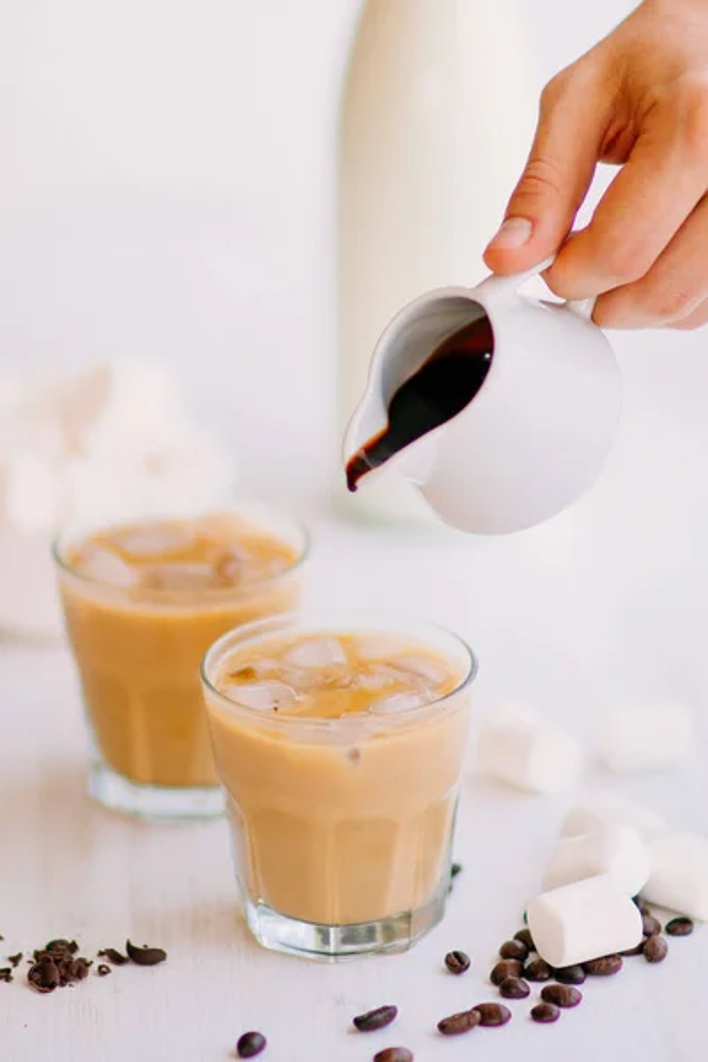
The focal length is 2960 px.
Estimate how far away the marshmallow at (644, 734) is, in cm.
93.3
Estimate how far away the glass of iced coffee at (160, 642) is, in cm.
91.7
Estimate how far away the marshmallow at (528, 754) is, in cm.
92.4
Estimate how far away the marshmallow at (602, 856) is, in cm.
85.6
